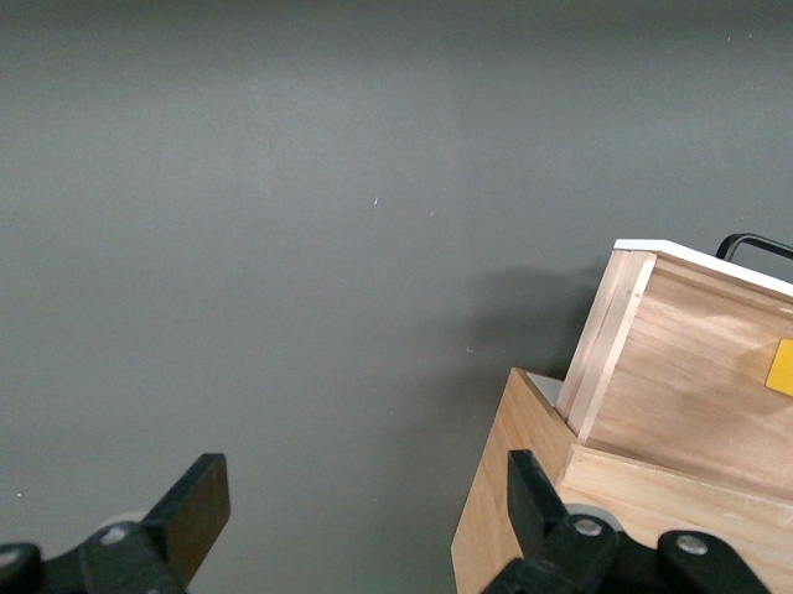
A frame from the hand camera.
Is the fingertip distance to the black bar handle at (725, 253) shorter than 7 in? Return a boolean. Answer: false
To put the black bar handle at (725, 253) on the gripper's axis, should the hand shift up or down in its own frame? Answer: up
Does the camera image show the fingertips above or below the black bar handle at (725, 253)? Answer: below
